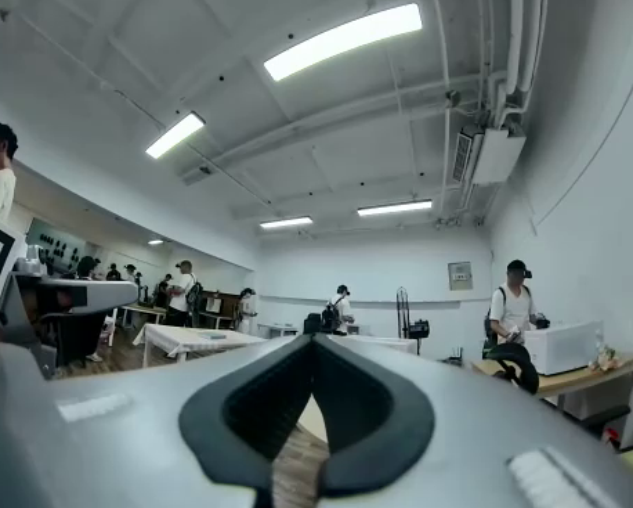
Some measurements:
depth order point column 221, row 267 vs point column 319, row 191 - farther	point column 221, row 267
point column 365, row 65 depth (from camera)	1.72 metres
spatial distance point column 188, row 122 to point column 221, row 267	5.71 metres
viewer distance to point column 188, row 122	1.77 metres
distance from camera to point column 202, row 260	7.42 metres
